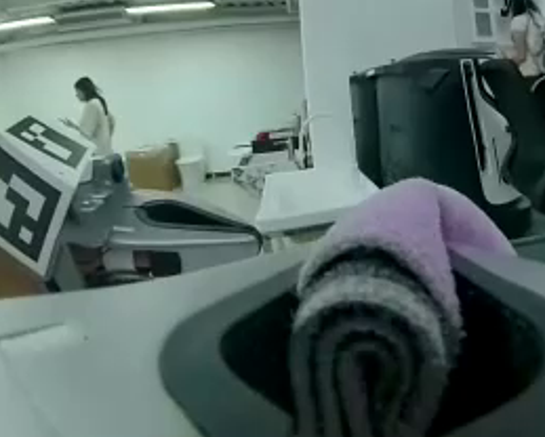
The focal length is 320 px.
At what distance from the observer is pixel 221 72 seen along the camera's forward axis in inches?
194.89

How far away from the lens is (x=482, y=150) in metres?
1.27

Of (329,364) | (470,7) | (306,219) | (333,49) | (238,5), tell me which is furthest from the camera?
(238,5)

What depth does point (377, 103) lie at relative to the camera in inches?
65.44

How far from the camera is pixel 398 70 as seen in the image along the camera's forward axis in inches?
50.68

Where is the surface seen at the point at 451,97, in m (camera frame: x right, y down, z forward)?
(0.795, -0.512, 1.216)

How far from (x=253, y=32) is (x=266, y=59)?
49.8 centimetres

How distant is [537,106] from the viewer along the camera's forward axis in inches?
29.74

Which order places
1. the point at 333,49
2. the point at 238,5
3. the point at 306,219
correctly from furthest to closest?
the point at 238,5 → the point at 333,49 → the point at 306,219

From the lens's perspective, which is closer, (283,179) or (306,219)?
(306,219)

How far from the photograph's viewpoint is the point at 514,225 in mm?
1389

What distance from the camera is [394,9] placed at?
2.09 metres

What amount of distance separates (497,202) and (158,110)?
5165 mm

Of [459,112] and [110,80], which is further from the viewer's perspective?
[110,80]

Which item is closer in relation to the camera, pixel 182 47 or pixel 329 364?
pixel 329 364

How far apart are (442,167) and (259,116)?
421.1 cm

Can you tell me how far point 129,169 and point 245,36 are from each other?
2709 mm

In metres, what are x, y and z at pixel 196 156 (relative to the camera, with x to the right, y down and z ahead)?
(-1.268, -0.965, 5.506)

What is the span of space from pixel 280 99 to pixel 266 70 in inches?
21.20

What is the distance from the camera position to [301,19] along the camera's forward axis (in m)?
1.58

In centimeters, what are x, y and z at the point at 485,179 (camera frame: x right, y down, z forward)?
(99.3, -12.2, 131.6)

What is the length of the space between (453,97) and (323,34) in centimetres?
84.8

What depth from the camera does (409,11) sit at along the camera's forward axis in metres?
2.09
